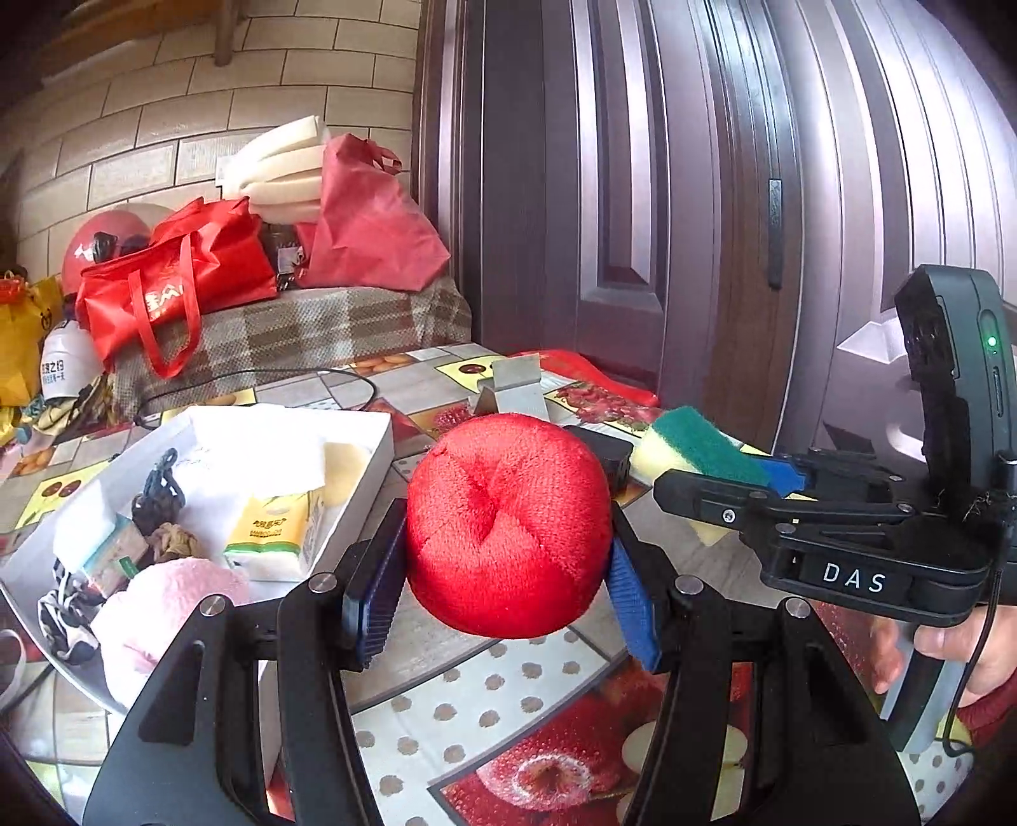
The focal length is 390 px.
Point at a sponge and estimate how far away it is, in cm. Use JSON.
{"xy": [696, 445], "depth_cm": 16.2}
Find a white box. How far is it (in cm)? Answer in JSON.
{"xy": [356, 502], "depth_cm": 22.9}
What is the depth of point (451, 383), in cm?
52.3
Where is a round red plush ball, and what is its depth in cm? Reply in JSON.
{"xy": [508, 527], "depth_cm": 9.4}
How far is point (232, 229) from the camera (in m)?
0.504
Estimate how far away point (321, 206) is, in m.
0.579
